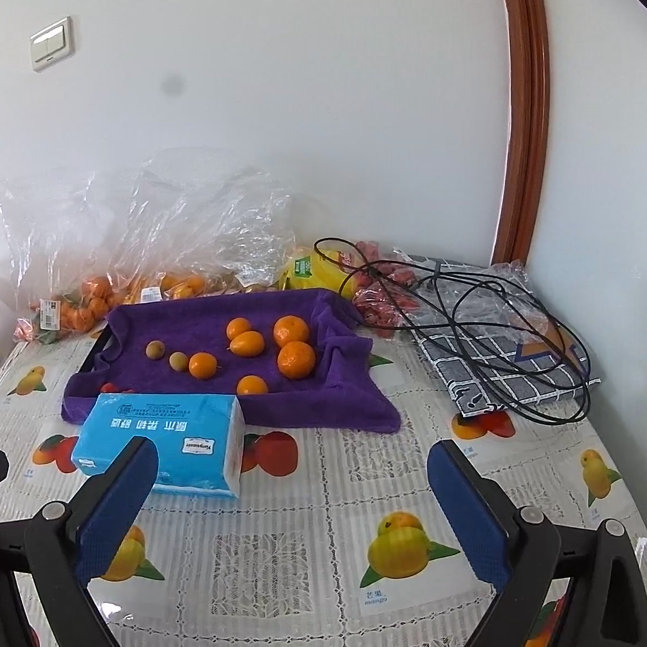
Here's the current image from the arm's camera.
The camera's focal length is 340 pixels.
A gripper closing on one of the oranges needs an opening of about 44 millimeters.
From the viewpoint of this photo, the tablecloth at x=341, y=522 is 263 millimeters away.
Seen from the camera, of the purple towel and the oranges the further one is the purple towel.
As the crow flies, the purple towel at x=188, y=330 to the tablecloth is 347 millimeters.
